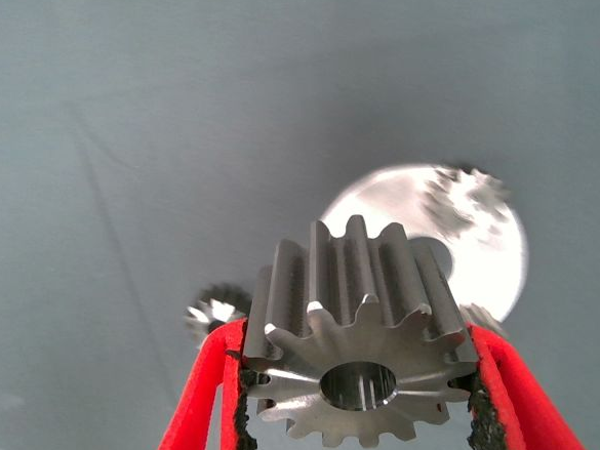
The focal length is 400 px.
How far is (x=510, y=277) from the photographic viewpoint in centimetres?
25.3

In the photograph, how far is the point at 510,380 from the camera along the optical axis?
7.4 centimetres

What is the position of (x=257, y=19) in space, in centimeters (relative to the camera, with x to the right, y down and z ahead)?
(-2.2, -10.9, 21.6)

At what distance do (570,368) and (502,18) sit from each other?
0.248m

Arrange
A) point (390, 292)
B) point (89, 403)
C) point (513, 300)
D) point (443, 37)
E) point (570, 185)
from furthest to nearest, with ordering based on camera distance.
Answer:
1. point (89, 403)
2. point (513, 300)
3. point (570, 185)
4. point (443, 37)
5. point (390, 292)

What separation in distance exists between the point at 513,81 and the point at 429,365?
0.662ft

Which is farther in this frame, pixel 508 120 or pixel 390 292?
pixel 508 120

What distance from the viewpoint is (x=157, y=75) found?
22.7 cm

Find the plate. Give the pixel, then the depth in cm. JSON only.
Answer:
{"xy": [388, 206], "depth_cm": 24.0}

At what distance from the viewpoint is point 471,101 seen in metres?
0.225

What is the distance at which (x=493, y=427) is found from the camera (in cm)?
6.9

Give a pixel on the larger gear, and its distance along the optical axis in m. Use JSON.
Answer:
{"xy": [358, 339], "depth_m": 0.075}

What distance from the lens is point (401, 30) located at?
0.704 ft

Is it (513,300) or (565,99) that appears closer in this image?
(565,99)

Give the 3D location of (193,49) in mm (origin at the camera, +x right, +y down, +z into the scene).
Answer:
(-58, -95, 222)

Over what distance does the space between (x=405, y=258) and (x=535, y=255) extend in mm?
219

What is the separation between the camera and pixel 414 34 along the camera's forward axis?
0.705 feet

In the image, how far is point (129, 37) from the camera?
22.0 cm

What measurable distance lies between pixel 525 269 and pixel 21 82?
1.073ft

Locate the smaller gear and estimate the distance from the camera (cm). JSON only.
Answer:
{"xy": [212, 312], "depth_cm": 27.6}
